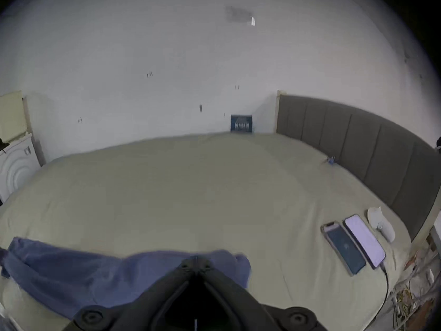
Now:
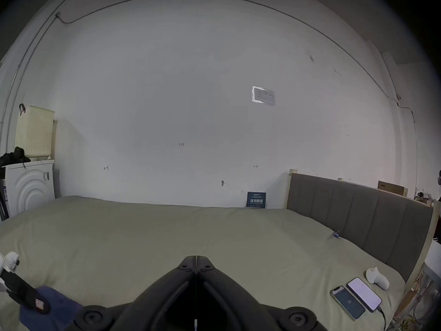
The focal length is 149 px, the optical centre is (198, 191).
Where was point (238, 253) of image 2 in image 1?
[206, 173]
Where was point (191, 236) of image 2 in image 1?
[159, 162]
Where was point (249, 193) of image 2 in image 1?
[232, 116]
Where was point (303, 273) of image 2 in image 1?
[285, 197]
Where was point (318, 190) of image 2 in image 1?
[309, 111]
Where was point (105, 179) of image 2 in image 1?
[82, 131]
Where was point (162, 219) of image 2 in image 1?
[135, 153]
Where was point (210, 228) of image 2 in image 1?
[182, 152]
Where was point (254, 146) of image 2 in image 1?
[233, 66]
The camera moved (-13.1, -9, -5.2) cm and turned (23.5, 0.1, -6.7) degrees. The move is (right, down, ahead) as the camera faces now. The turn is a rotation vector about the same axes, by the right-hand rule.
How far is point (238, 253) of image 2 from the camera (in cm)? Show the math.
In image 1: (206, 173)
Lens distortion: too large to triangulate
Depth by eye ~ 52.0 cm
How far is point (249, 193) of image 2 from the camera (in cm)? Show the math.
In image 1: (232, 116)
Lens distortion: too large to triangulate
Depth by eye ~ 119.9 cm
